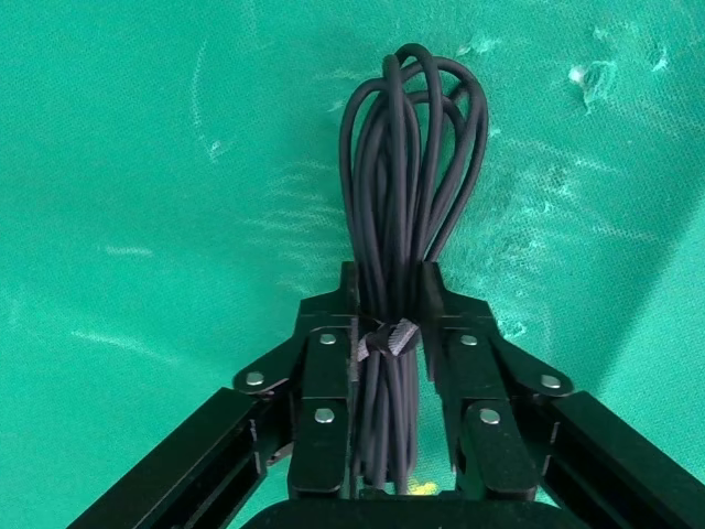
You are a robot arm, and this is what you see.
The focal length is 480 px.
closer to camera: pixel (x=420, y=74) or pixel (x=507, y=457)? pixel (x=507, y=457)
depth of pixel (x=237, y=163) about 17.9 centimeters
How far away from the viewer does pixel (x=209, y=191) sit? about 18.2 centimeters
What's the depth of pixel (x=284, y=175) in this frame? about 17.8 centimeters
